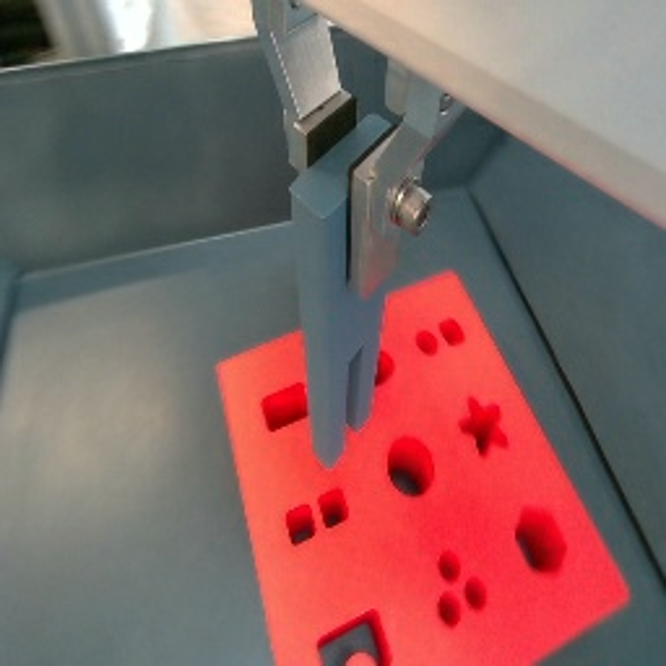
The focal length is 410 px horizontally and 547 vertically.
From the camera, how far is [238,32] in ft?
1.57

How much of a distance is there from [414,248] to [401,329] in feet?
0.45

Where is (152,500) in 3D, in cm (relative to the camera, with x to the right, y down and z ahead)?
(-14.5, 10.5, 33.6)

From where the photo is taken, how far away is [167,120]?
1.309 feet

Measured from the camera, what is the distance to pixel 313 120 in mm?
119

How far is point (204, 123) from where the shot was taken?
1.337ft

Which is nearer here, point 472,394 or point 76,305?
point 472,394

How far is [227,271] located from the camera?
1.470ft

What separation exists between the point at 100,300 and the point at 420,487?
35.1 centimetres

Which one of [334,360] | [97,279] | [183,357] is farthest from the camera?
[97,279]

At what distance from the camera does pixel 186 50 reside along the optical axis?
37.6 centimetres

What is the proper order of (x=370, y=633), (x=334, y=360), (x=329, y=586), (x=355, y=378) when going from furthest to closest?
1. (x=370, y=633)
2. (x=329, y=586)
3. (x=355, y=378)
4. (x=334, y=360)

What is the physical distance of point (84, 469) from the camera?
34.7 cm

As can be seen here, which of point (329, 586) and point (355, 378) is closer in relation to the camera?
point (355, 378)

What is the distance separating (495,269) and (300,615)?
0.34 m

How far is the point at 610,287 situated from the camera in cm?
36.7

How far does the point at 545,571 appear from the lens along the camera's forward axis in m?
0.29

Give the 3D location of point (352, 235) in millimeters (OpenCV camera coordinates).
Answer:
(8, -23, 128)

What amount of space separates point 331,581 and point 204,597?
107 mm

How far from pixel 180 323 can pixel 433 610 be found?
0.993ft

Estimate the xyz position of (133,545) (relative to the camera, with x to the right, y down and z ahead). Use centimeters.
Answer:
(-15.3, 12.7, 32.1)

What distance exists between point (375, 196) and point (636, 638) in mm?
346
